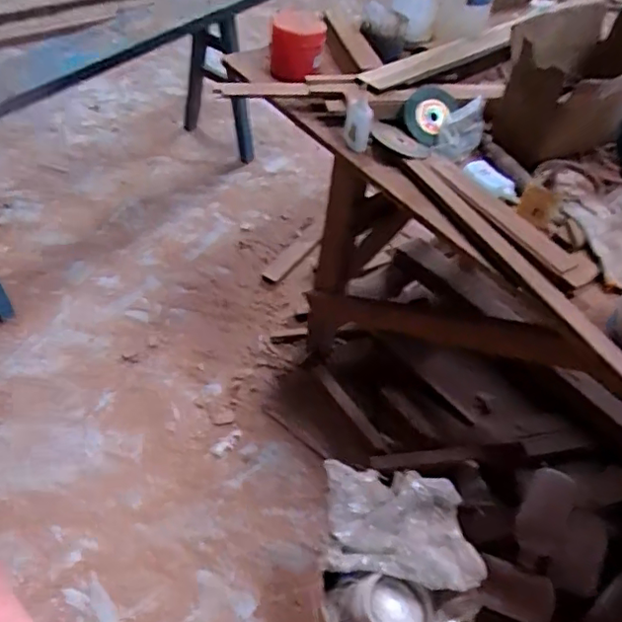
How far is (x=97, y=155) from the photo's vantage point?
1.92 m

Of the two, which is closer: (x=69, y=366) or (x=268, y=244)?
(x=69, y=366)

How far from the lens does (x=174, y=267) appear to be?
1703 mm

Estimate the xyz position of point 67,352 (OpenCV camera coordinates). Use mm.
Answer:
(-610, 105, 1464)

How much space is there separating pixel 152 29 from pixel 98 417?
1.05 meters

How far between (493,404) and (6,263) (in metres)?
1.36

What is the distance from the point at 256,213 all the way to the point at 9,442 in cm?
97.0

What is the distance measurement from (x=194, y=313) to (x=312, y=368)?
35.9 centimetres

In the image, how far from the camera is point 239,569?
118.5 centimetres

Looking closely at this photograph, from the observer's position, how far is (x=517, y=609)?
3.747 feet

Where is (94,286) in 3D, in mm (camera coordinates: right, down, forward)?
(-595, -66, 1605)

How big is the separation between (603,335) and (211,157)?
1531mm

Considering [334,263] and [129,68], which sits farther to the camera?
[129,68]

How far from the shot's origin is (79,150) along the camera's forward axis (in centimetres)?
191.9

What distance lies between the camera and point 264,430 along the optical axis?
137.7cm

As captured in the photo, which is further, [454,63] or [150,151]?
[150,151]

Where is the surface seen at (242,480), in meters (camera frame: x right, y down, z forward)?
(-0.152, 0.376, 1.299)

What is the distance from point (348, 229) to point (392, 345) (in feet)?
1.46

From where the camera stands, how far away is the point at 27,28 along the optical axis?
225.2 cm

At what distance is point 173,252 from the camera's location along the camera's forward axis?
1.76 m

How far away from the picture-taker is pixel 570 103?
0.85 m

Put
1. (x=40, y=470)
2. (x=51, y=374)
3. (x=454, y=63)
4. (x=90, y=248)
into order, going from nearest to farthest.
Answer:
(x=454, y=63) → (x=40, y=470) → (x=51, y=374) → (x=90, y=248)

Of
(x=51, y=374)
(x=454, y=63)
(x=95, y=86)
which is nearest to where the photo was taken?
(x=454, y=63)
